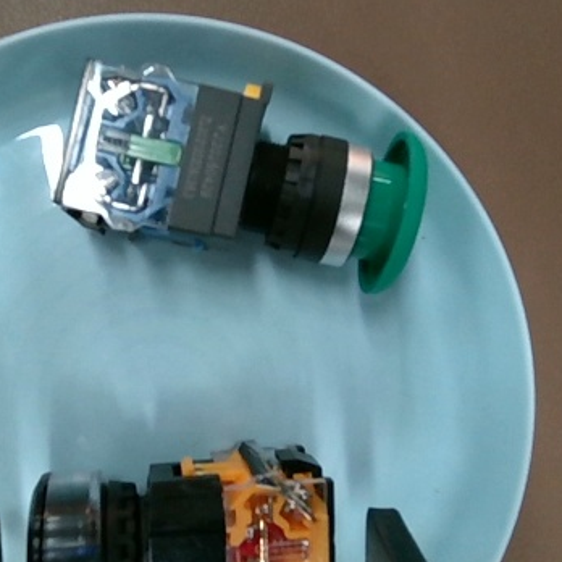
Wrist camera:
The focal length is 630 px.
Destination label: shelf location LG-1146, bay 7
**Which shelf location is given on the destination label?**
LG-1146

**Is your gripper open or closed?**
It looks open.

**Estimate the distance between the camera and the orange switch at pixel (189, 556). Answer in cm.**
13.5 centimetres

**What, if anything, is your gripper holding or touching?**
My gripper doesn't appear to be holding or touching anything.

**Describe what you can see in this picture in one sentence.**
Two push-button style electrical switches, one with a green mushroom-shaped head and one with an orange body, lie on a light blue plate on a brown surface.

